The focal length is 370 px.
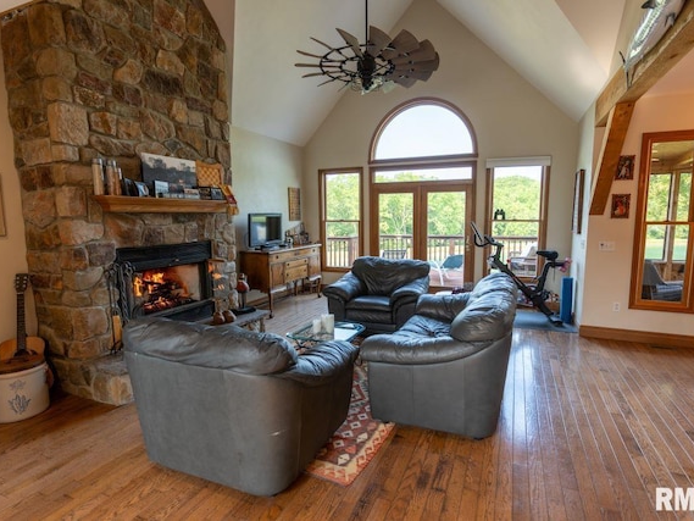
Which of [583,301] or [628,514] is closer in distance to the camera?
[628,514]

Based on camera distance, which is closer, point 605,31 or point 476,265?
point 605,31

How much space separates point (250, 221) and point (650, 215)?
17.2ft

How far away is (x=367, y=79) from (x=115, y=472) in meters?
3.58

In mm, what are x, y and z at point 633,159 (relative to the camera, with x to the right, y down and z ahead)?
(3249, -1147, 4023)

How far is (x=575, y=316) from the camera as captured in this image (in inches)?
192

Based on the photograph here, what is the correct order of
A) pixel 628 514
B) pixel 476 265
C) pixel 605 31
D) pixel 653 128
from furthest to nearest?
pixel 476 265 > pixel 653 128 > pixel 605 31 > pixel 628 514

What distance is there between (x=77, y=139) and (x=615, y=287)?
5.67 metres

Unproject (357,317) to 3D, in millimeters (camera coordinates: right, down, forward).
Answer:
(139, 684, 4405)

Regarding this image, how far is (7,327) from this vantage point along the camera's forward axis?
10.6ft

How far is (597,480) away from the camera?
2.03 m

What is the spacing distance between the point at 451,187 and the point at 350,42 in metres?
3.90

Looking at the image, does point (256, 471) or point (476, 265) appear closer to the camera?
point (256, 471)

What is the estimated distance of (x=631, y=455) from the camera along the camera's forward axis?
2.22m

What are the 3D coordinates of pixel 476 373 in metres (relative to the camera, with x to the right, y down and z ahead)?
(0.82, 0.72, 2.29)

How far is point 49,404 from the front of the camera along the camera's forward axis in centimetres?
310

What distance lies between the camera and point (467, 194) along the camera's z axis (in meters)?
6.33

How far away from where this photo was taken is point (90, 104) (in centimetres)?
320

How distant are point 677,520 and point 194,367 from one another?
2519 millimetres

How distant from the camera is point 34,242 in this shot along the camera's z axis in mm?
3240

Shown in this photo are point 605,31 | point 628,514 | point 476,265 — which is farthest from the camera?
point 476,265

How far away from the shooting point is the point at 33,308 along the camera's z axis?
337cm

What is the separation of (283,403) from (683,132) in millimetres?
4867
